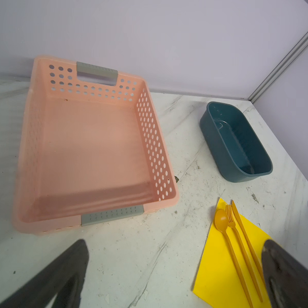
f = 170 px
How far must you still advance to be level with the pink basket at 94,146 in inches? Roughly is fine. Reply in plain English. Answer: The pink basket at 94,146: 10 inches.
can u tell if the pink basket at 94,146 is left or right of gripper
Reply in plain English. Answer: That's left.
